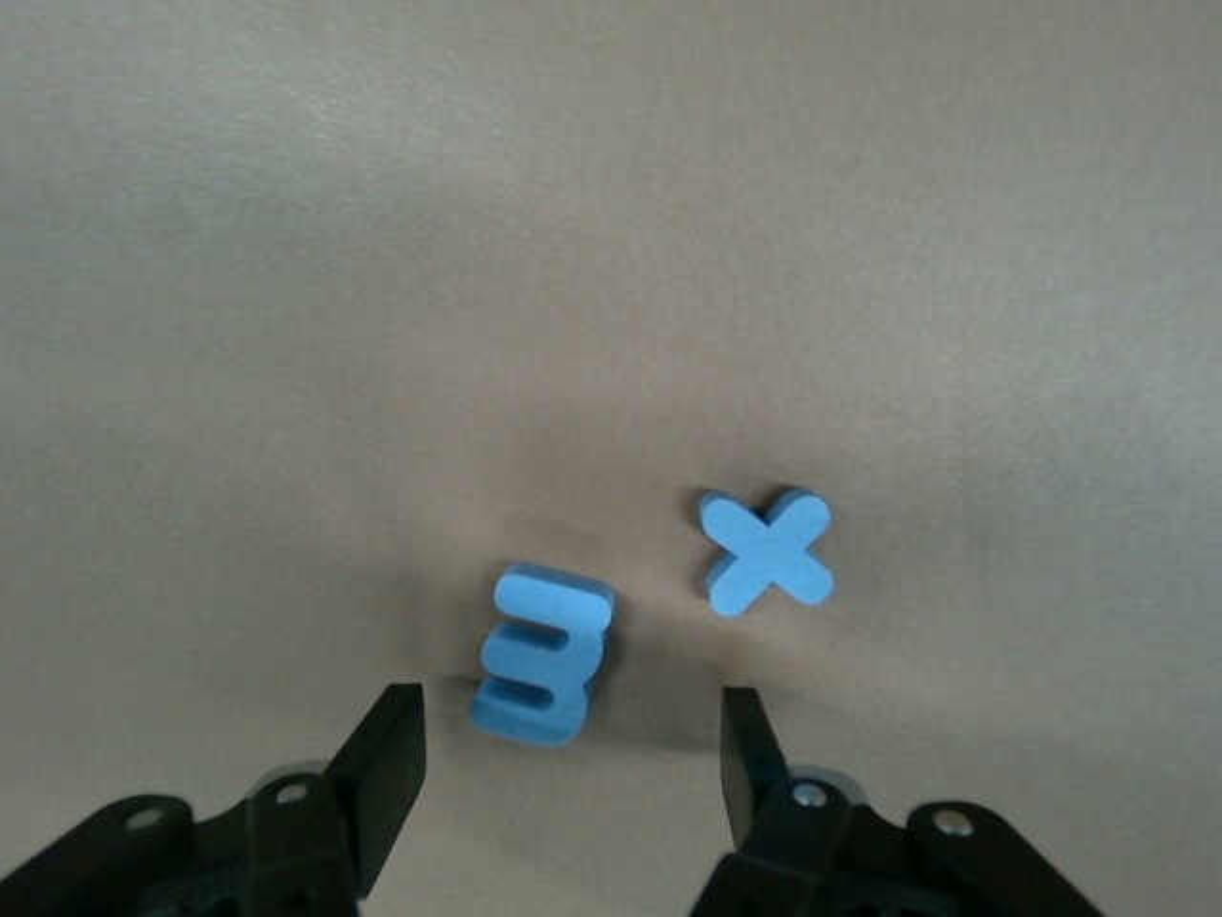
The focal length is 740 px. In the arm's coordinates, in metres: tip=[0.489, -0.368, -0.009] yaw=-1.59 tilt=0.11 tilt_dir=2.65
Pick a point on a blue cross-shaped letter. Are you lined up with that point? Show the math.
Blue cross-shaped letter: pixel (770, 549)
Going straight down, the gripper lands at: (570, 746)
Offset right in the picture ≈ 0.041 m
Offset up in the picture ≈ 0.050 m
Picture right, in the arm's axes = (cos(yaw), sin(yaw)) = (cos(-1.59), sin(-1.59)) = (-0.019, -1.000)
Picture up, in the arm's axes = (-sin(yaw), cos(yaw)) = (1.000, -0.019)
Move = offset right × picture right + offset up × picture up = 0.041 × (-0.019, -1.000) + 0.050 × (1.000, -0.019) = (0.049, -0.042) m
Goal = tip + move = (0.489, -0.368) + (0.049, -0.042) = (0.538, -0.410) m
Distance to move = √(0.049² + (-0.042)²) = 0.065 m
Lined up (within 0.02 m)? 0.065 ≥ 0.02, so no
